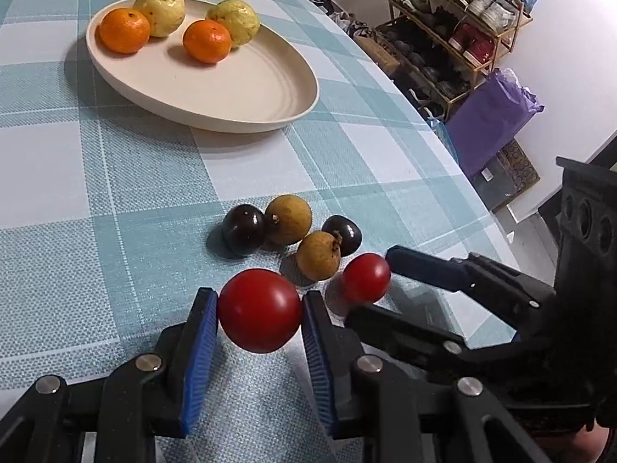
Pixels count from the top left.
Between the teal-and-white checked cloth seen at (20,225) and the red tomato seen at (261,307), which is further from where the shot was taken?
The teal-and-white checked cloth
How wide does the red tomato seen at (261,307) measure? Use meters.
Around 0.03 meters
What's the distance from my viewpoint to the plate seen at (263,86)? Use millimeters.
Around 282 millimeters
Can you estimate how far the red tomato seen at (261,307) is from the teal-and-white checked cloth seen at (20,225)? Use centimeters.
Around 12 centimeters
